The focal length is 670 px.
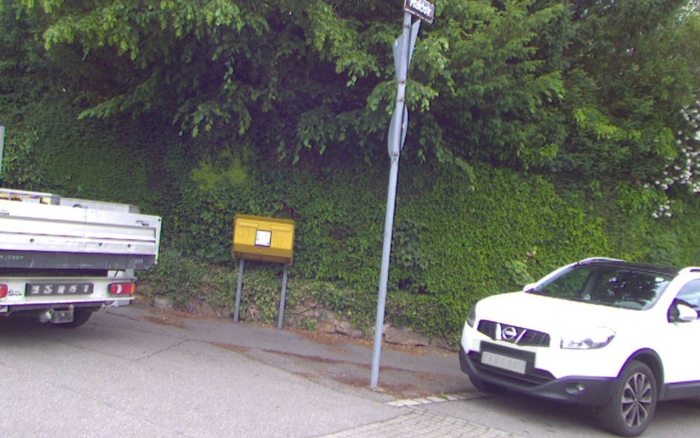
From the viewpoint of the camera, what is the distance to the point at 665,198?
429 inches

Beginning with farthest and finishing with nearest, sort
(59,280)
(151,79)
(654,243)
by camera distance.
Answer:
(654,243), (151,79), (59,280)

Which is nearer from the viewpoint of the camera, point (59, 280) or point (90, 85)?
point (59, 280)

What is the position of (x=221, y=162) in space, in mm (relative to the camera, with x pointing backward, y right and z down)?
(-9569, -1857, -784)

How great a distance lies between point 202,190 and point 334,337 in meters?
2.79

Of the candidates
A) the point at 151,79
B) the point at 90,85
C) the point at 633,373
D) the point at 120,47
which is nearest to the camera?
the point at 633,373

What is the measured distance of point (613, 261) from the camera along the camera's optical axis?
10.6 metres

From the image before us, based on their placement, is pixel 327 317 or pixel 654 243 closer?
pixel 327 317

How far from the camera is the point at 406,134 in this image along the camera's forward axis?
23.2 ft

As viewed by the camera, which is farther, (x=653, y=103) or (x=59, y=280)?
(x=653, y=103)

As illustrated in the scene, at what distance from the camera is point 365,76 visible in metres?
7.98

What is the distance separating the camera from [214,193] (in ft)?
31.3

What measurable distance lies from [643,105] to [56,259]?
836 cm

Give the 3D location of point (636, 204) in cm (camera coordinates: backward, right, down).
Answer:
(-1058, 432, -21)

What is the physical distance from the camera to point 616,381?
6134mm

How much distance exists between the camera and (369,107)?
353 inches

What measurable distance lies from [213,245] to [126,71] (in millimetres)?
2689

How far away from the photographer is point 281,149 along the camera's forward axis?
8910mm

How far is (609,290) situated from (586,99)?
285cm

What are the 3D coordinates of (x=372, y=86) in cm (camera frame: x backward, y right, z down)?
(-935, 29, -176)

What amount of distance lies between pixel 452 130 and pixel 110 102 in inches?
197

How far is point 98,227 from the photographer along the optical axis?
246 inches

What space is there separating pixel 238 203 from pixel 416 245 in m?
2.61
